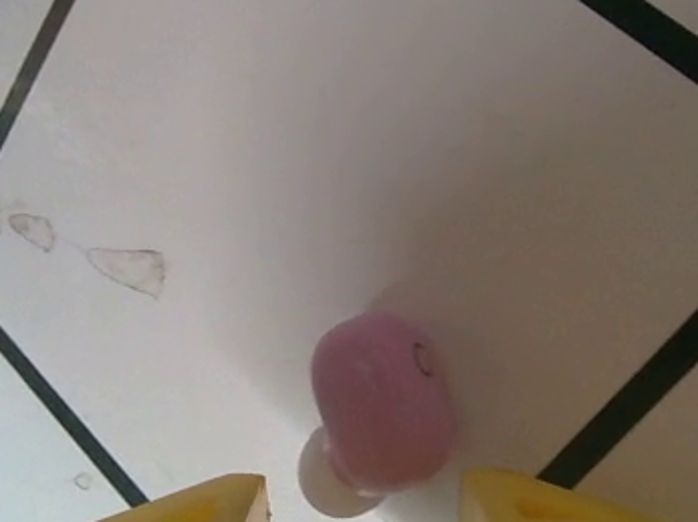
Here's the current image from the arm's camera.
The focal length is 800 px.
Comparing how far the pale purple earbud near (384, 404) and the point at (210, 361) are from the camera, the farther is the point at (210, 361).
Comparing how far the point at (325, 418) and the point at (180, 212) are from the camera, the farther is the point at (180, 212).
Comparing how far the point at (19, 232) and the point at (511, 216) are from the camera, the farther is the point at (19, 232).
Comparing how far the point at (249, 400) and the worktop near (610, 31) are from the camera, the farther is the point at (249, 400).
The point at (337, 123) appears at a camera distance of 10.4 cm.
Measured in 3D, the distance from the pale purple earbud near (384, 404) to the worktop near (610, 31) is 4.9 cm.
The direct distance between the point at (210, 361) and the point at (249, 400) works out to 0.8 cm.
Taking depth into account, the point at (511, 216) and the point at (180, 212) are 4.9 cm apart.
